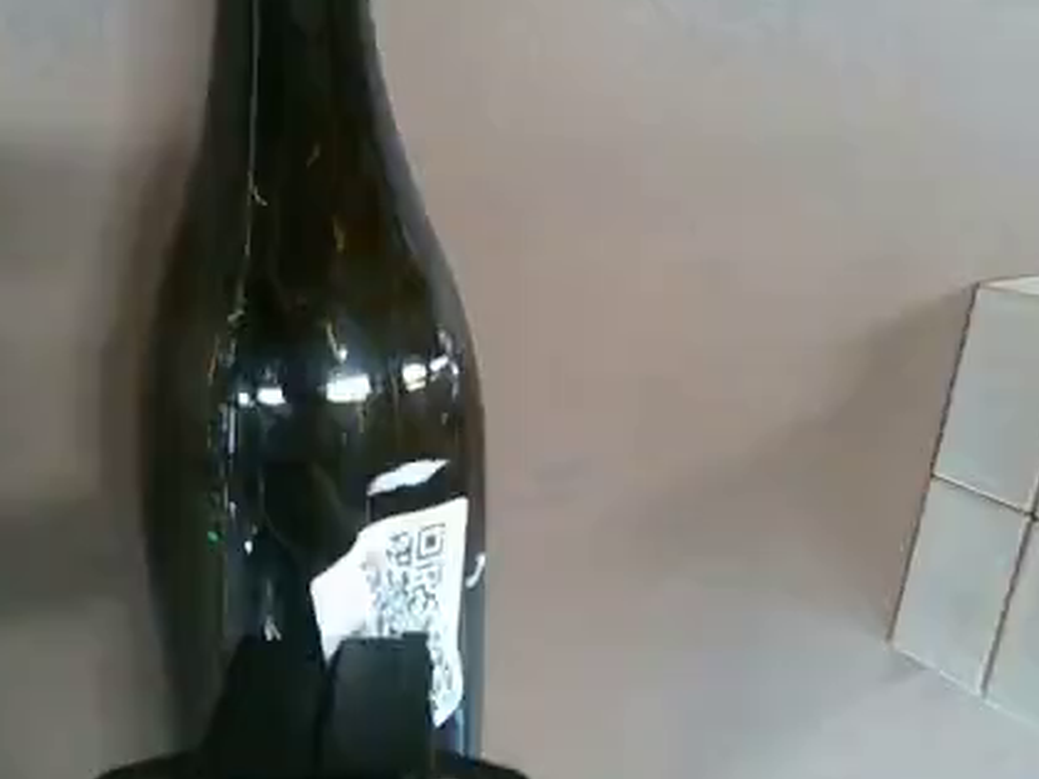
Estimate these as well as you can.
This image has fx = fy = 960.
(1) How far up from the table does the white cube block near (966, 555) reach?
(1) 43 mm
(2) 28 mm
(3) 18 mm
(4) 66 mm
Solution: (1)
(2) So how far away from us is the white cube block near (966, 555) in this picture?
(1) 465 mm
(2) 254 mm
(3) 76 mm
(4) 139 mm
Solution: (1)
